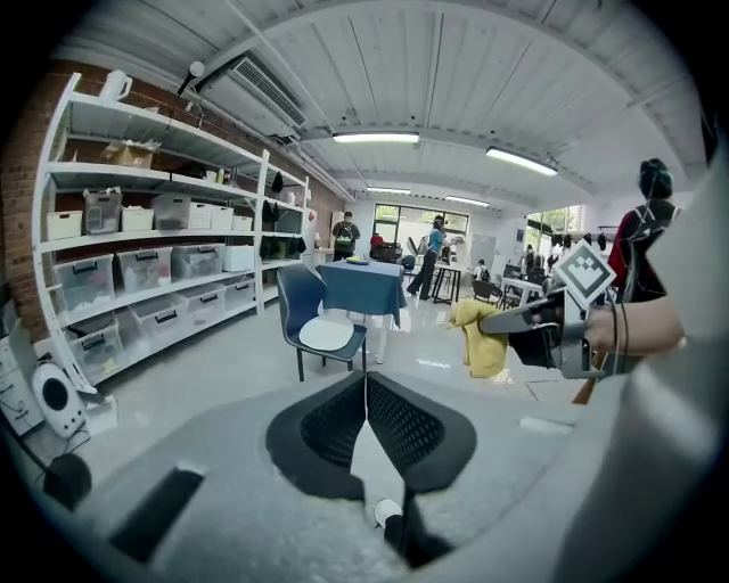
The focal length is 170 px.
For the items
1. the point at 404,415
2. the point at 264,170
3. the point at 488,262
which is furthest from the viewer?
the point at 488,262

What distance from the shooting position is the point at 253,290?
6.242 ft

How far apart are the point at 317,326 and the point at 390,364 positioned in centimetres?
76.4

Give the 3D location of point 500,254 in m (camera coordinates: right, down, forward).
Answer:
(4.840, -1.260, 5.151)

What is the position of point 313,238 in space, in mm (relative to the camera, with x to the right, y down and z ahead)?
(-973, -974, 3119)

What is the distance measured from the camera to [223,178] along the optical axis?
1259mm

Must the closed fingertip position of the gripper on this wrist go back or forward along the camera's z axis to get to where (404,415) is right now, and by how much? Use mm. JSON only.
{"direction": "back", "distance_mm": 38}

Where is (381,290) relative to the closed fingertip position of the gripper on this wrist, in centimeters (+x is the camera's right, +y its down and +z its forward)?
(10.5, -4.4, 110.3)

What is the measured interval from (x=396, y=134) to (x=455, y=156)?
1.697 m

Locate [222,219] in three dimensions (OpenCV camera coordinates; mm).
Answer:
(-1326, -659, 1265)

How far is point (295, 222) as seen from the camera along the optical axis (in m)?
2.642

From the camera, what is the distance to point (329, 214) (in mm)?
4920

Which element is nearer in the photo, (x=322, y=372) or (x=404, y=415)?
(x=404, y=415)

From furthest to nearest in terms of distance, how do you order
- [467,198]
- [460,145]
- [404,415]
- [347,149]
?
[467,198] → [347,149] → [460,145] → [404,415]

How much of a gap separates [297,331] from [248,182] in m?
2.419

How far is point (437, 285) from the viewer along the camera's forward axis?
10.674 feet

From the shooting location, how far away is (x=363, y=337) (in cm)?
104.2

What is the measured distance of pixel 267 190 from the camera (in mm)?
2252

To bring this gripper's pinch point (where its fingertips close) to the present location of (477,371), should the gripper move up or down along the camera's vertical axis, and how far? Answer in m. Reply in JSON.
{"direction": "down", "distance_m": 0.062}

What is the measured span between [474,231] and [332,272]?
19.359 feet

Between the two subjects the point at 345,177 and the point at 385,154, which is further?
the point at 345,177

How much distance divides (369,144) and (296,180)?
164.7cm

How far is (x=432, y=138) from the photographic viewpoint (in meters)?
1.940

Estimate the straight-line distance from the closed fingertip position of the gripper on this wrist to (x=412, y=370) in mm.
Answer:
1474

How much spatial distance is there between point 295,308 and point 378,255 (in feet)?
11.394

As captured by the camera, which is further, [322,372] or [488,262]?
[488,262]

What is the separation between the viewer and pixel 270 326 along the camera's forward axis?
1780 mm
